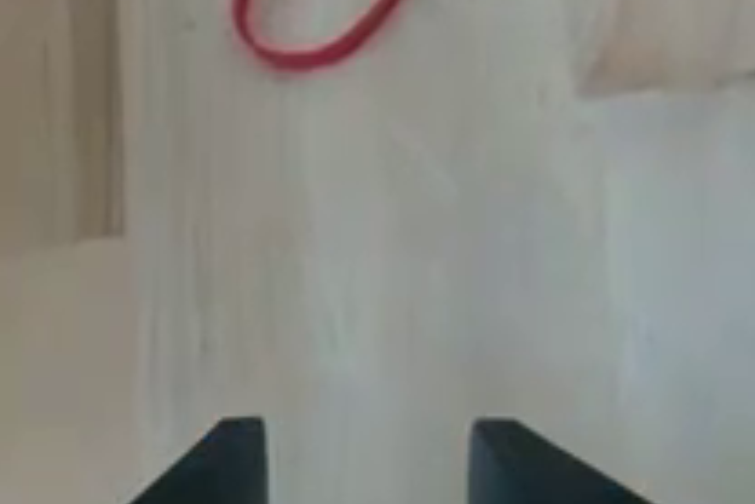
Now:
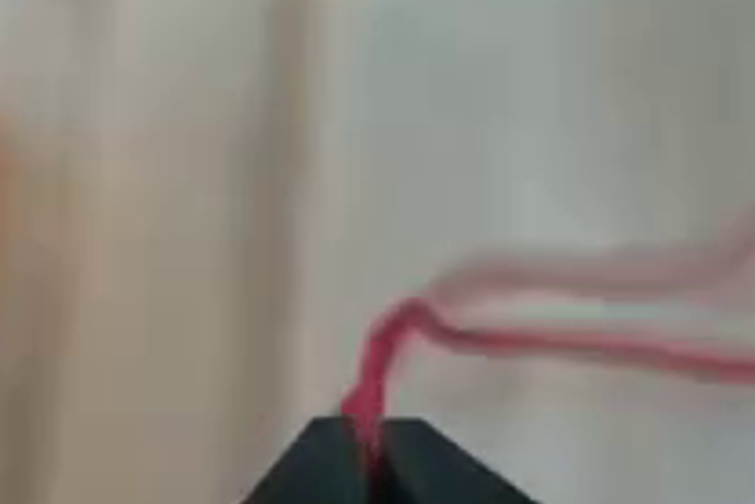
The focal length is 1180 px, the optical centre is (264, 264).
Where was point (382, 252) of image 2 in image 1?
out of view
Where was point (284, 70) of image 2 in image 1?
out of view
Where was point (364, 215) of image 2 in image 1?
out of view
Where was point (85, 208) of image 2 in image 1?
out of view
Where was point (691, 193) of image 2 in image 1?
out of view
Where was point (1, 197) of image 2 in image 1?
out of view
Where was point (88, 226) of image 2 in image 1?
out of view
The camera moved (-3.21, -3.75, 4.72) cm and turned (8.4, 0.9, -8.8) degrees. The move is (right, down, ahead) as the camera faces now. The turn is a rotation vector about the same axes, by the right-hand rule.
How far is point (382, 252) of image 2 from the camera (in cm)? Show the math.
In image 1: out of view, so can't triangulate
Depth by eye ≈ 19.9 cm
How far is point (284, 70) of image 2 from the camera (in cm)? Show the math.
In image 1: out of view, so can't triangulate
Depth by eye ≈ 21.6 cm
